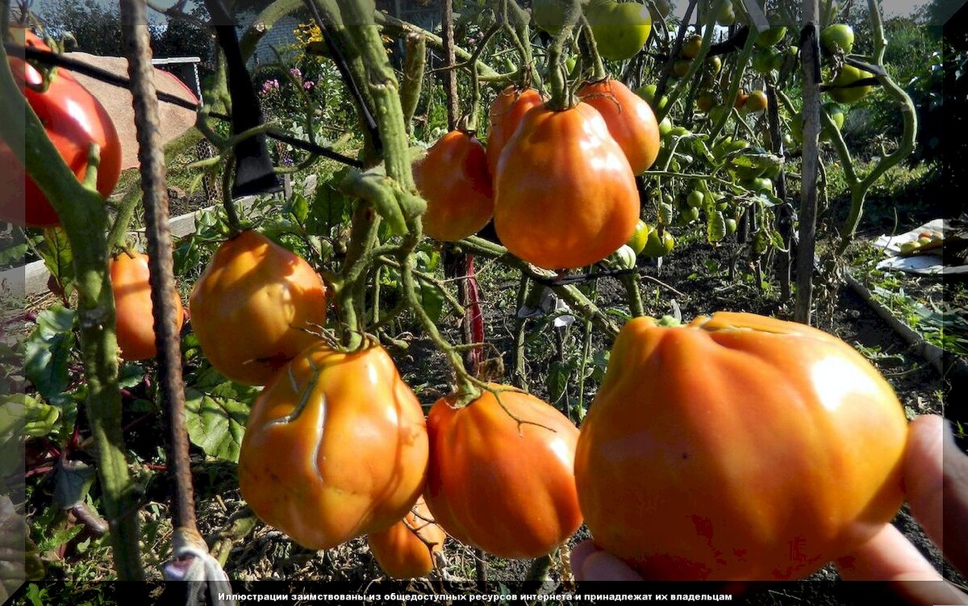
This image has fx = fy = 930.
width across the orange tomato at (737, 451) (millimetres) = 121
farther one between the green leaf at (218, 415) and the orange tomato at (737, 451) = green leaf
